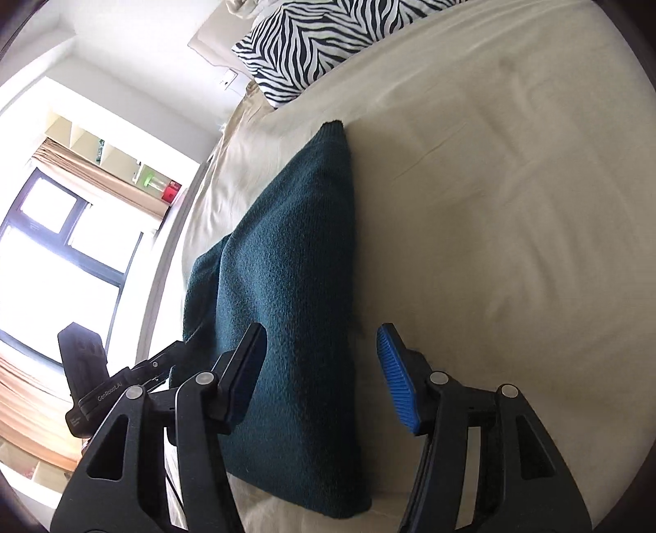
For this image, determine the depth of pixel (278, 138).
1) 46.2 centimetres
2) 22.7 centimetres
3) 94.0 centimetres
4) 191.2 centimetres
1
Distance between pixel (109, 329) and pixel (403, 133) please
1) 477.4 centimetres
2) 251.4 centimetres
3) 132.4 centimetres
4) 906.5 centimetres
2
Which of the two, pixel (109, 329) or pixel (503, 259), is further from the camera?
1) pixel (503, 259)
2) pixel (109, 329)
2
